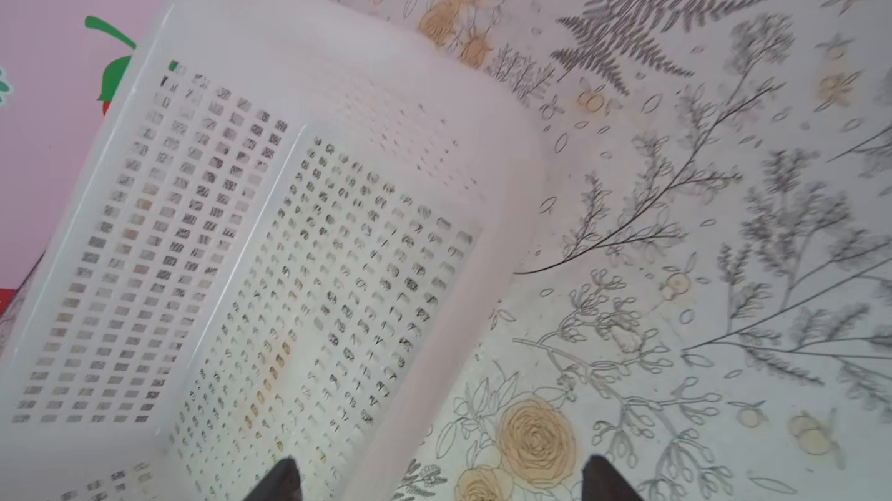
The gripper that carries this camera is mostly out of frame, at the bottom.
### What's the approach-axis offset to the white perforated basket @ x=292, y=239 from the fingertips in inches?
~8.5 inches

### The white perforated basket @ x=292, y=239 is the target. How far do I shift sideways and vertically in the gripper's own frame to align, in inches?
Left: 4.2 inches / down: 1.9 inches

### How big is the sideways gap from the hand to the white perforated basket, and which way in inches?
Left: 4.2 inches

